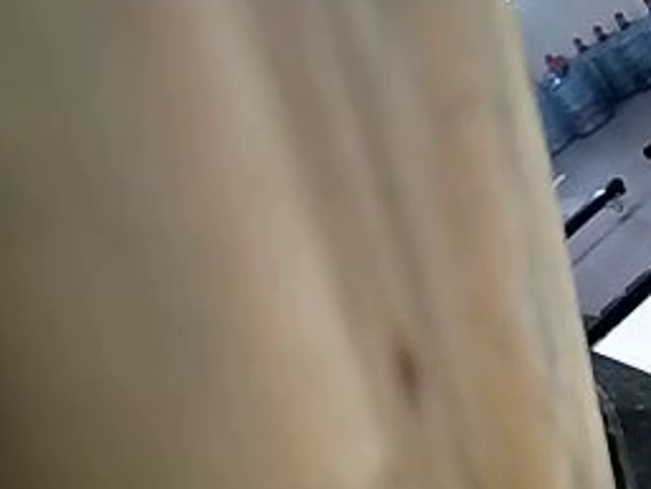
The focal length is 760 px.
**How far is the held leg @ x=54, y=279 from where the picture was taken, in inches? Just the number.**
1.7

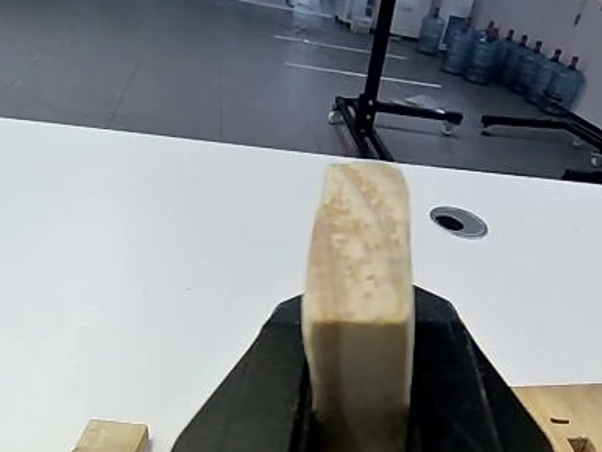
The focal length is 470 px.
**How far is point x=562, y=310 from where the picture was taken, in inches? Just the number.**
13.5

